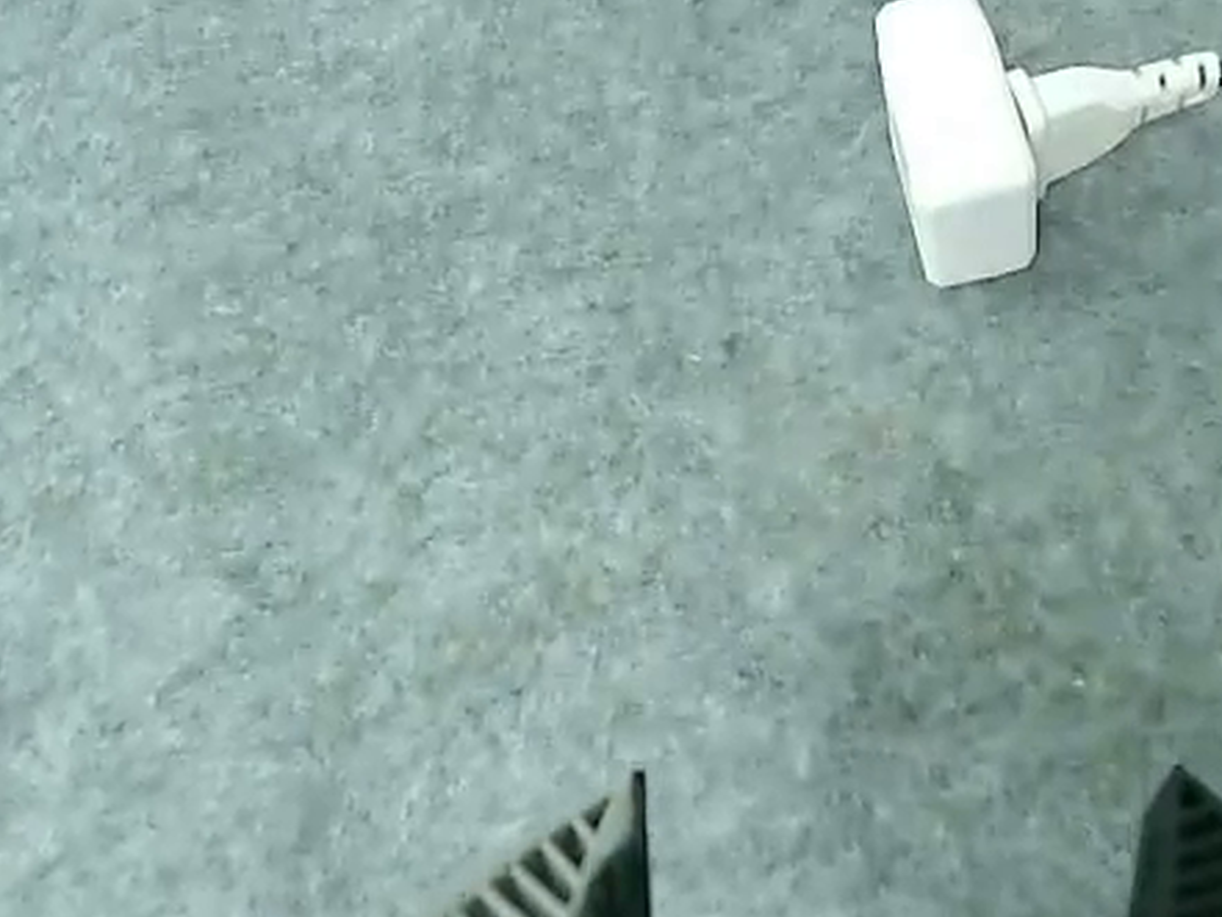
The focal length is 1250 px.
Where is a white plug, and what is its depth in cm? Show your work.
Pixel: (987, 137)
Opposite edges: (892, 146), (1218, 81)
Apparent span = sqrt((1218 - 892)^2 + (146 - 81)^2) = 332 px
Actual span ≈ 6.0 cm
Depth = focal length * actual span / apparent span = 1250 * 6.0 / 332 = 22.6 cm
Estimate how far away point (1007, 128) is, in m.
0.214
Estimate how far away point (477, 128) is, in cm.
26.7
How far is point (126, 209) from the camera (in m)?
0.277
